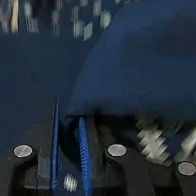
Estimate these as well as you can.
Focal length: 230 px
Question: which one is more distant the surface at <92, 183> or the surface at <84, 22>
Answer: The surface at <84, 22>

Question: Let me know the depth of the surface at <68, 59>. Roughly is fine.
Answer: ~0.20 m

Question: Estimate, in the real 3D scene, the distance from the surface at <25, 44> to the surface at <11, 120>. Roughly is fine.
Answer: ~0.08 m

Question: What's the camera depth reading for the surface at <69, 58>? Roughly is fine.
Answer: ~0.20 m

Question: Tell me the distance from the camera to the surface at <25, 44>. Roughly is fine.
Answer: ~0.21 m

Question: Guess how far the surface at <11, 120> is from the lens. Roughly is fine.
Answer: ~0.20 m

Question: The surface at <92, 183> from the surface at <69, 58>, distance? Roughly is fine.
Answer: ~0.15 m

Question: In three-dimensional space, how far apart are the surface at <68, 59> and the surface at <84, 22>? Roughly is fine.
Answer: ~0.04 m

